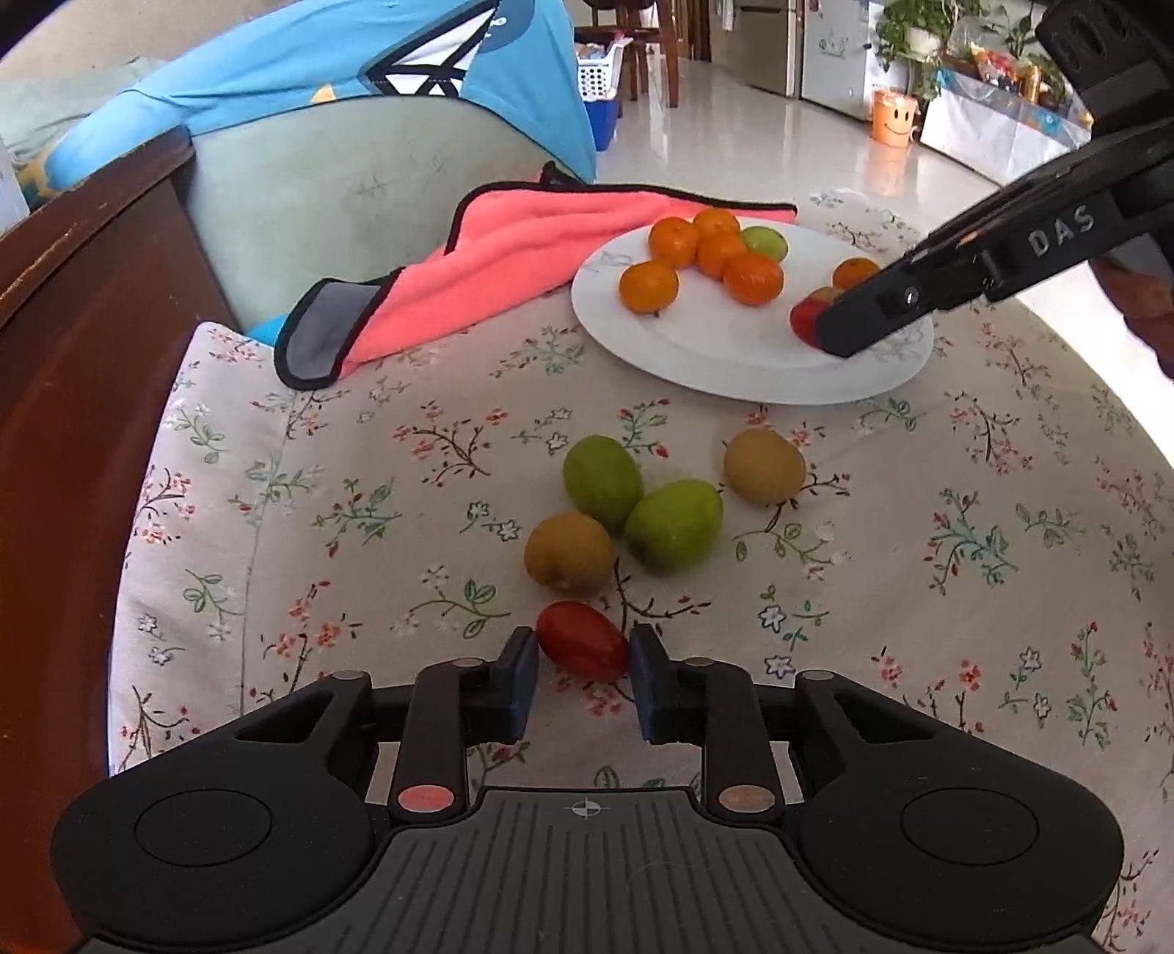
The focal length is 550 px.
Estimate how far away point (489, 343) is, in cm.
29.1
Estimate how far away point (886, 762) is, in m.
0.062
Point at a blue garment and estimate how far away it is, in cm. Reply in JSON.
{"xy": [499, 54], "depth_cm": 28.1}
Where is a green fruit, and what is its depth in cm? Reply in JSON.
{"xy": [670, 531], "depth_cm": 17.4}
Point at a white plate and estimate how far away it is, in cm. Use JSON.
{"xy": [706, 343], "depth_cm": 26.1}
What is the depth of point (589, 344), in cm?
27.9
